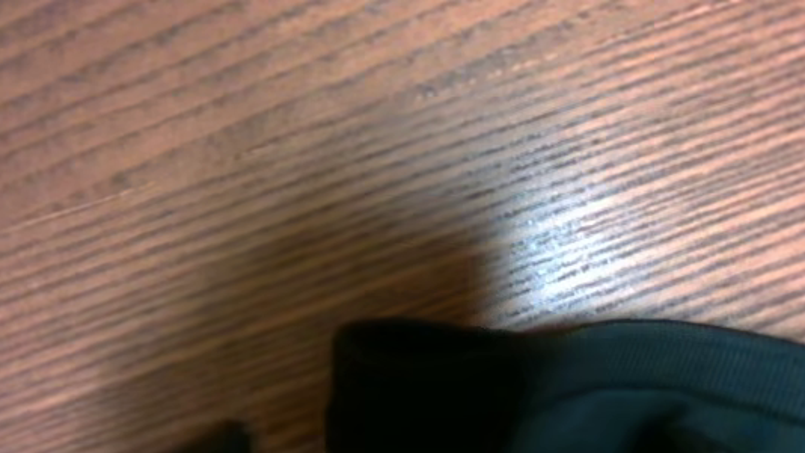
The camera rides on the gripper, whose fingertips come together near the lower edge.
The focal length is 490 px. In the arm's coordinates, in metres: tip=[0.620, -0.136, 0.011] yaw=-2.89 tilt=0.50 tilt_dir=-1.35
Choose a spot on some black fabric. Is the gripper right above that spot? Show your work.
Black fabric: at (493, 425)
Where the gripper would land: (458, 440)
Gap right in the image ≈ 0.007 m
Gap up in the image ≈ 0.003 m
Image right, in the arm's axes = (cos(yaw), sin(yaw)) = (cos(-2.89), sin(-2.89)) = (-0.969, -0.249)
Image up, in the arm's axes = (-sin(yaw), cos(yaw)) = (0.249, -0.969)
Move = gap right × image right + gap up × image up = 0.007 × (-0.969, -0.249) + 0.003 × (0.249, -0.969) = (-0.006, -0.005) m
Target = tip + move = (0.620, -0.136) + (-0.006, -0.005) = (0.614, -0.141) m
Distance to move = √((-0.006)² + (-0.005)²) = 0.008 m
Lined up (within 0.02 m)? 0.008 < 0.02, so yes
